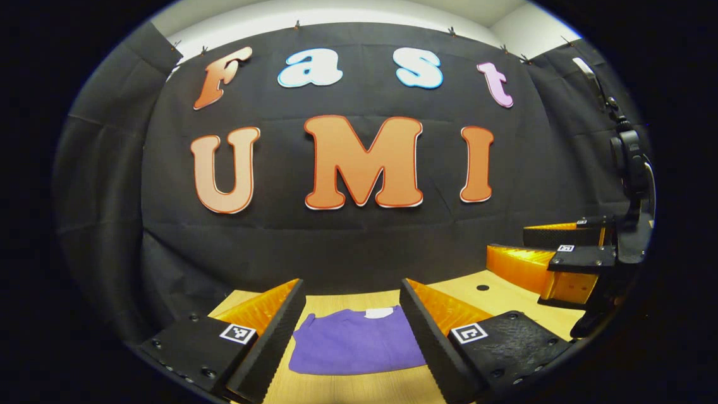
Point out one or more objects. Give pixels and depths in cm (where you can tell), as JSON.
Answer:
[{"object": "white neck label", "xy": [378, 312], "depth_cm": 60.2}, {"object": "wooden table", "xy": [353, 396]}]

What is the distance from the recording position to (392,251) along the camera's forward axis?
0.66m

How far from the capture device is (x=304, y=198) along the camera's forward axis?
0.60 meters

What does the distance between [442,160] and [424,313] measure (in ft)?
2.06

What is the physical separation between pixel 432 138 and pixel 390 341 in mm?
746

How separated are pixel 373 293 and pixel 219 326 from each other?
0.73 m

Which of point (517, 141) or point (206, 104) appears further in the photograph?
point (517, 141)

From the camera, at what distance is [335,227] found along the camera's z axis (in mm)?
621

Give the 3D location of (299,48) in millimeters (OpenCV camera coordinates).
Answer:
(-227, -681, 544)

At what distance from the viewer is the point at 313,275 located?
63.9 cm

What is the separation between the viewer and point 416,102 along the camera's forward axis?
1.965ft

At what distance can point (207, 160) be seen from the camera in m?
0.55

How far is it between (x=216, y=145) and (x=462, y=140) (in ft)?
2.86

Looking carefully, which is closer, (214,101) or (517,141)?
(214,101)

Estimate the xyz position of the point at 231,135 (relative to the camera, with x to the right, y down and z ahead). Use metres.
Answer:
(-0.432, -0.253, 0.551)

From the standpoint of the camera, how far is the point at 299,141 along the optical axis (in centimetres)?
57.7

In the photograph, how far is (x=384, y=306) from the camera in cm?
63.6
